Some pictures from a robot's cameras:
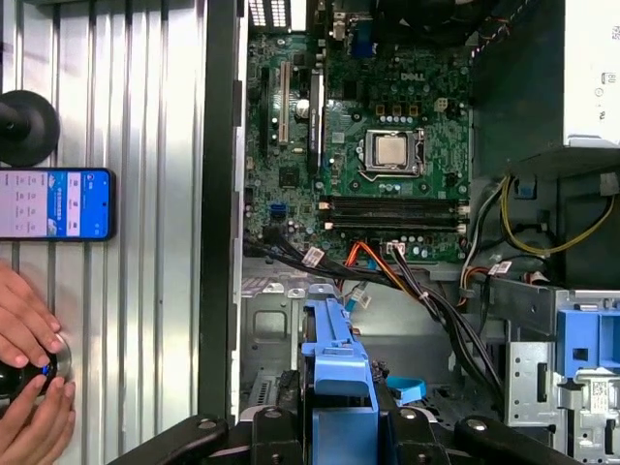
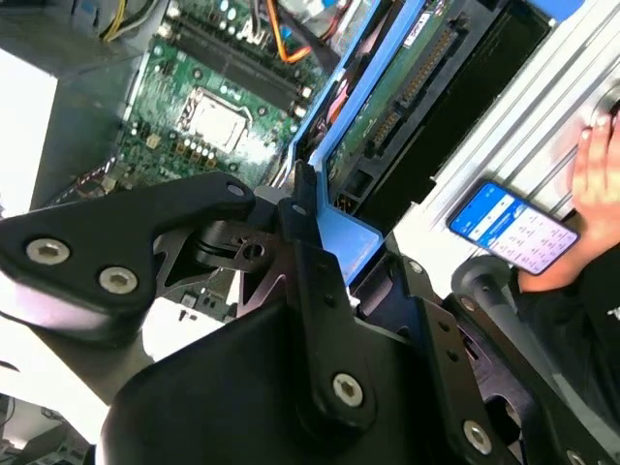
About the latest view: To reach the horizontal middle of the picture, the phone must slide left.
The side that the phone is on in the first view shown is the left.
